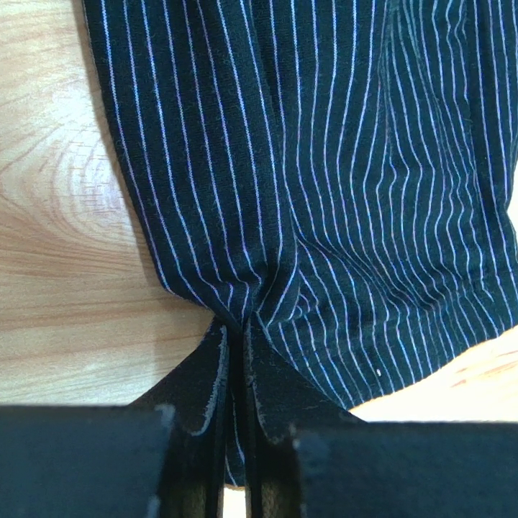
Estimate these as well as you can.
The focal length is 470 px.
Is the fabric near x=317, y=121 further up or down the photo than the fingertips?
Up

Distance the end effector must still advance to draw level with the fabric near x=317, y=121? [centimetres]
4.6 centimetres

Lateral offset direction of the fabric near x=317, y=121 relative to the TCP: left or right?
Right

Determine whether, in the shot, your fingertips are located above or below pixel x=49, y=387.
Above

